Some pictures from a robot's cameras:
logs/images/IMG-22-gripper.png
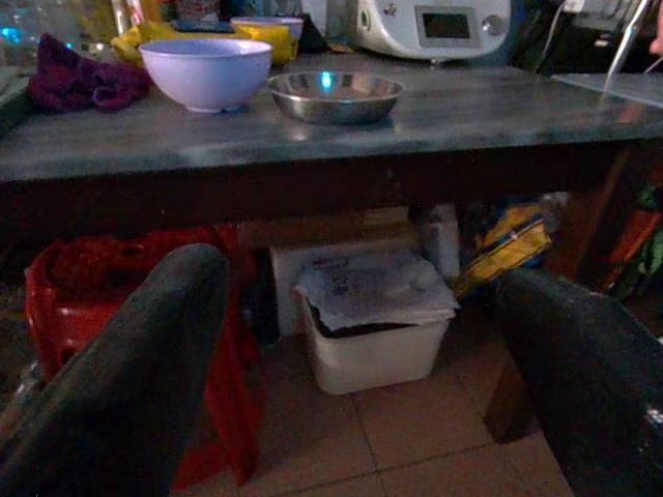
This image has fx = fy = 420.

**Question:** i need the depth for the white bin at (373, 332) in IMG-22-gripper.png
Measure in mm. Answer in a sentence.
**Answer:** Judging by eye, the white bin at (373, 332) in IMG-22-gripper.png is 864mm from the camera.

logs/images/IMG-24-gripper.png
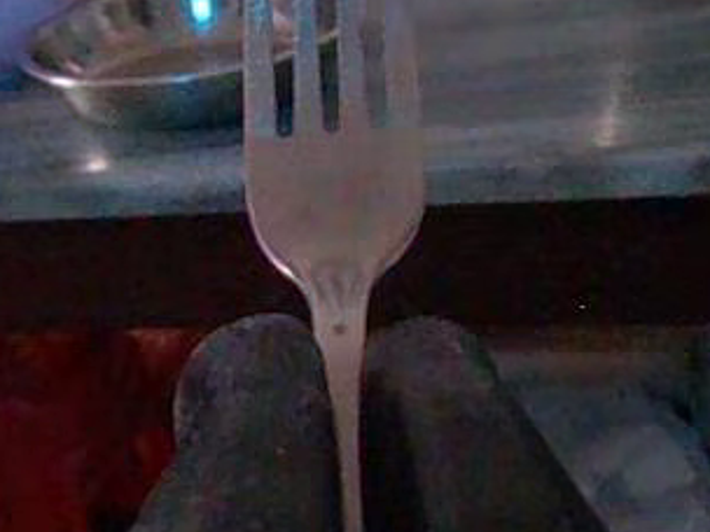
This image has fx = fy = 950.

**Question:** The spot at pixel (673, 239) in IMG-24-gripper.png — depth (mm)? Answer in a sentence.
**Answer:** The camera is separated from the spot at pixel (673, 239) in IMG-24-gripper.png by 357mm.

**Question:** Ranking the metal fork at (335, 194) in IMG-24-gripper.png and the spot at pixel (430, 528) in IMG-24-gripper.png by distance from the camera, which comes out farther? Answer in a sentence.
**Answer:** Of the two, the metal fork at (335, 194) in IMG-24-gripper.png and the spot at pixel (430, 528) in IMG-24-gripper.png, the farther is the metal fork at (335, 194) in IMG-24-gripper.png.

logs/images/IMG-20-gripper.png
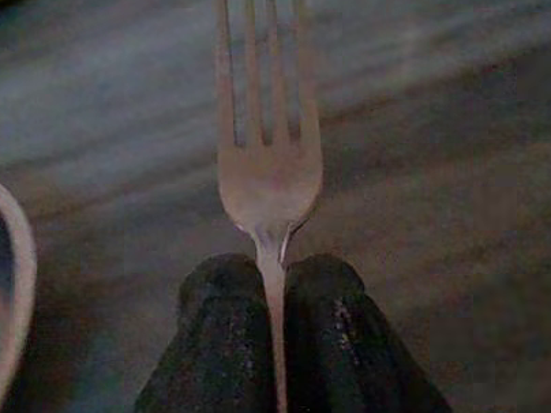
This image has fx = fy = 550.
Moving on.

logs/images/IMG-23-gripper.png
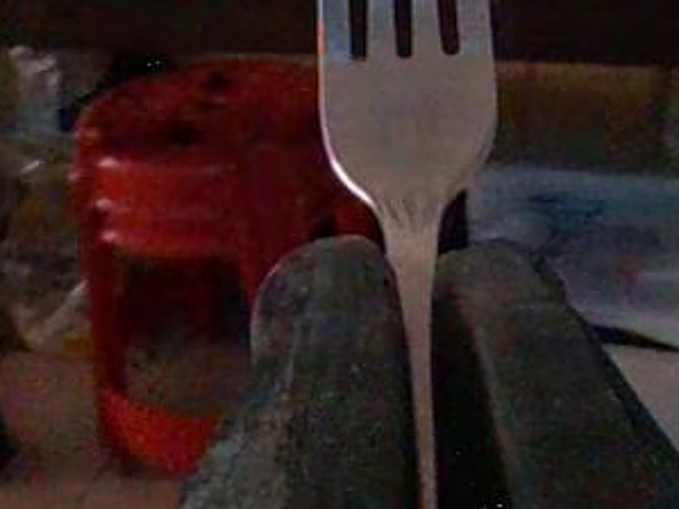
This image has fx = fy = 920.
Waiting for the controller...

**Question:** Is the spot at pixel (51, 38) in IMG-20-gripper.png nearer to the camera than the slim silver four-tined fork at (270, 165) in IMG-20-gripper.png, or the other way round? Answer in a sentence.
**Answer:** Comparing how far the slim silver four-tined fork at (270, 165) in IMG-20-gripper.png and the spot at pixel (51, 38) in IMG-20-gripper.png are from the camera, the nearer is the slim silver four-tined fork at (270, 165) in IMG-20-gripper.png.

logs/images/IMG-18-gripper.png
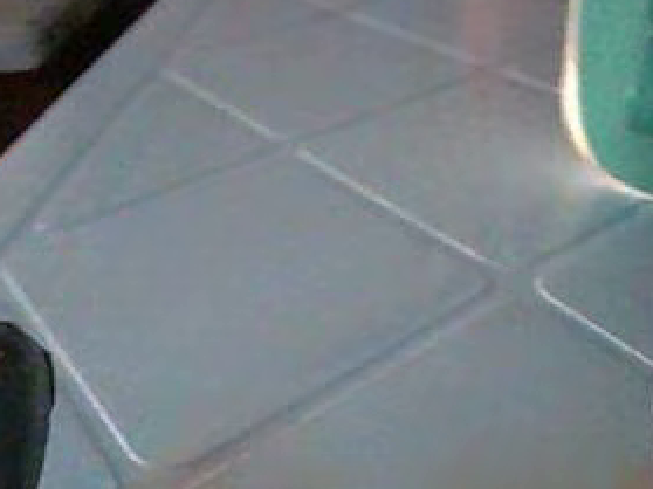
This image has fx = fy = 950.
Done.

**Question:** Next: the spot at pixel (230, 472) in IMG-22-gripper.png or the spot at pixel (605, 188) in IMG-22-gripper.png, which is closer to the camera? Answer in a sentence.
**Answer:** Of the two, the spot at pixel (230, 472) in IMG-22-gripper.png and the spot at pixel (605, 188) in IMG-22-gripper.png, the one nearest the camera is the spot at pixel (605, 188) in IMG-22-gripper.png.

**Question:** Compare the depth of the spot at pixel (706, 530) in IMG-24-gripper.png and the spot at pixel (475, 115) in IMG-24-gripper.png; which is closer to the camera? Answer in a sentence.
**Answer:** Of the spot at pixel (706, 530) in IMG-24-gripper.png and the spot at pixel (475, 115) in IMG-24-gripper.png, nearest the camera position is the spot at pixel (475, 115) in IMG-24-gripper.png.

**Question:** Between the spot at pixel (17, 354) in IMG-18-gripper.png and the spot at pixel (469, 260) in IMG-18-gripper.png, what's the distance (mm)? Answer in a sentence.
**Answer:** The estimated distance from the spot at pixel (469, 260) in IMG-18-gripper.png to the spot at pixel (17, 354) in IMG-18-gripper.png is 157mm.

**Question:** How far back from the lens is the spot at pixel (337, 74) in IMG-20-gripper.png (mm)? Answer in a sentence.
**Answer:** Relative to the camera, the spot at pixel (337, 74) in IMG-20-gripper.png sits at a depth of 199mm.

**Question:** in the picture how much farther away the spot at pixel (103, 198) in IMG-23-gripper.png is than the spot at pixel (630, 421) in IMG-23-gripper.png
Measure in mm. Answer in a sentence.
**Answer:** Seen from the camera, the spot at pixel (103, 198) in IMG-23-gripper.png lies further off than the spot at pixel (630, 421) in IMG-23-gripper.png by about 852mm.

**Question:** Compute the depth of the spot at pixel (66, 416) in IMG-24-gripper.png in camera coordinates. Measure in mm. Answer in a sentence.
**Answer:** The camera is separated from the spot at pixel (66, 416) in IMG-24-gripper.png by 654mm.

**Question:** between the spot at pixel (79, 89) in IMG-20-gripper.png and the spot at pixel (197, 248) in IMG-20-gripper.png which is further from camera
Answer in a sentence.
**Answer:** Comparing how far the spot at pixel (79, 89) in IMG-20-gripper.png and the spot at pixel (197, 248) in IMG-20-gripper.png are from the camera, the farther is the spot at pixel (79, 89) in IMG-20-gripper.png.

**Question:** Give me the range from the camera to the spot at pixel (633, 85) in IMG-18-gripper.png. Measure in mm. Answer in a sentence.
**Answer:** Seen from the camera, the spot at pixel (633, 85) in IMG-18-gripper.png lies at a depth of 249mm.

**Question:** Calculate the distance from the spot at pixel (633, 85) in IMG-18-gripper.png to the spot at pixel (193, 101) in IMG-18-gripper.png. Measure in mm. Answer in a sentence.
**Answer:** From the spot at pixel (633, 85) in IMG-18-gripper.png to the spot at pixel (193, 101) in IMG-18-gripper.png it is 154mm.

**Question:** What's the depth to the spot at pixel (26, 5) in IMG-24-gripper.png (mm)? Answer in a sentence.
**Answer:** The spot at pixel (26, 5) in IMG-24-gripper.png has a depth from the camera of 429mm.

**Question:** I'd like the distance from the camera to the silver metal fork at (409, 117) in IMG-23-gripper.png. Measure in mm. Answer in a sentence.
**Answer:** The silver metal fork at (409, 117) in IMG-23-gripper.png sits 112mm from the camera.

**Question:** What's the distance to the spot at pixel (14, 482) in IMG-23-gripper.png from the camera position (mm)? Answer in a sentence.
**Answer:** Judging by eye, the spot at pixel (14, 482) in IMG-23-gripper.png is 1152mm from the camera.

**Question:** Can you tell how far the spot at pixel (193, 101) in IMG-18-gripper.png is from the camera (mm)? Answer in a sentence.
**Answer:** From where the picture was taken, the spot at pixel (193, 101) in IMG-18-gripper.png is about 338mm away.

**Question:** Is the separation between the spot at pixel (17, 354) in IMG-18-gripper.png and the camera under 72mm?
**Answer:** no

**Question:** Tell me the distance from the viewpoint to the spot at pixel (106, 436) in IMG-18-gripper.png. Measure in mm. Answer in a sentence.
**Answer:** From where the picture was taken, the spot at pixel (106, 436) in IMG-18-gripper.png is about 175mm away.

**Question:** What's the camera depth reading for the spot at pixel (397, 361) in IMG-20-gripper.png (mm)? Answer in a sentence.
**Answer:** The camera is separated from the spot at pixel (397, 361) in IMG-20-gripper.png by 69mm.

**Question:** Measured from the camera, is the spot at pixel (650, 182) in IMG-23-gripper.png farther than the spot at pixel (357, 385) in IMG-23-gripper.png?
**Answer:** yes

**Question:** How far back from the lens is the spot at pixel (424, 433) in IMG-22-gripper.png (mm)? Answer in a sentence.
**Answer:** The spot at pixel (424, 433) in IMG-22-gripper.png sits 906mm from the camera.

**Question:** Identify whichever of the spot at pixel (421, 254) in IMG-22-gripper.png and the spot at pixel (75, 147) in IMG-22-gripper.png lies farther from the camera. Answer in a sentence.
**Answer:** Depth comparison of the spot at pixel (421, 254) in IMG-22-gripper.png and the spot at pixel (75, 147) in IMG-22-gripper.png: the farther is the spot at pixel (421, 254) in IMG-22-gripper.png.

